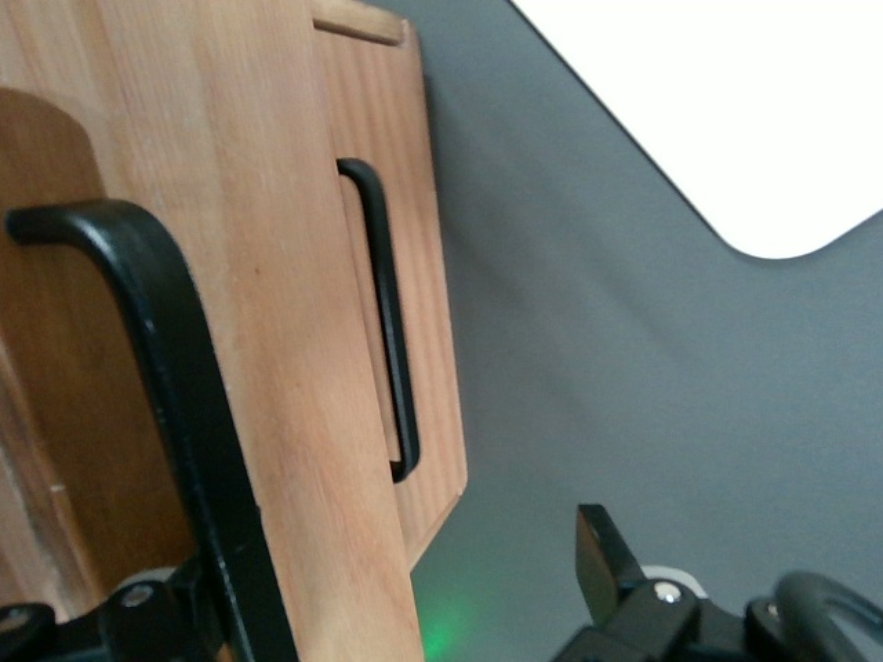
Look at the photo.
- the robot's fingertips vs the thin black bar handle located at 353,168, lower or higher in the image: lower
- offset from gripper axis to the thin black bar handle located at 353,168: 3.2 centimetres to the left / 11.4 centimetres up
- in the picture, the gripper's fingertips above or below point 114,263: below
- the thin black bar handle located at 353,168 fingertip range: 15.2 centimetres
